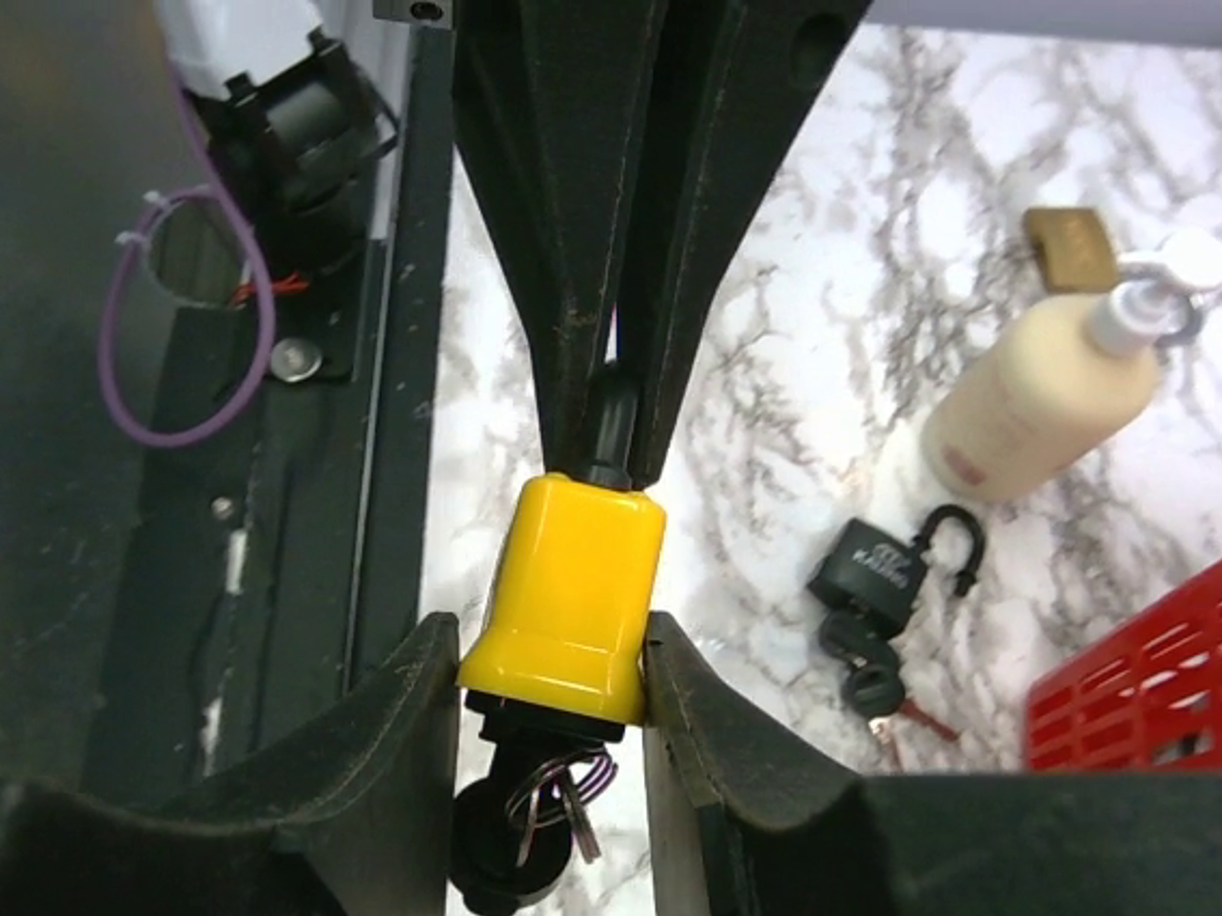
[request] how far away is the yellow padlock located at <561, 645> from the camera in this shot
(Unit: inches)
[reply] About 4.7 inches.
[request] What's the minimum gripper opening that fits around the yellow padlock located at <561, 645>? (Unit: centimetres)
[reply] Probably around 2.3 centimetres.
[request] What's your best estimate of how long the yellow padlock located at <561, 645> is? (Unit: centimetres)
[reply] around 3.3 centimetres
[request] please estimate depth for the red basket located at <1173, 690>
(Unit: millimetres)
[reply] It's about 336 millimetres away.
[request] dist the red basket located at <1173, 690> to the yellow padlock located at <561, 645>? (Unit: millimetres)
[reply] Straight line: 326 millimetres.
